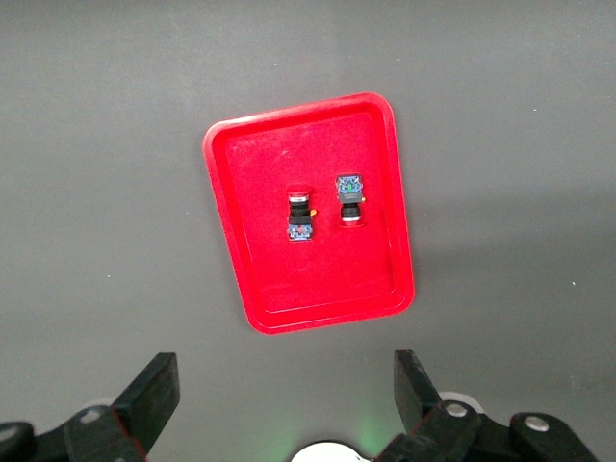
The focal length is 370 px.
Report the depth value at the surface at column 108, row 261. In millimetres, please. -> 591 mm
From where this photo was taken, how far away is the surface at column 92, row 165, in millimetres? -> 547 mm
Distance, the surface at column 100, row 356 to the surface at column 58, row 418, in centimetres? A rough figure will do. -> 16 cm
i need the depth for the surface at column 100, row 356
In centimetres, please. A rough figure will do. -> 64 cm
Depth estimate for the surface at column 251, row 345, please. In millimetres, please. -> 634 mm
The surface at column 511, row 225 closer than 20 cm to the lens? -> No
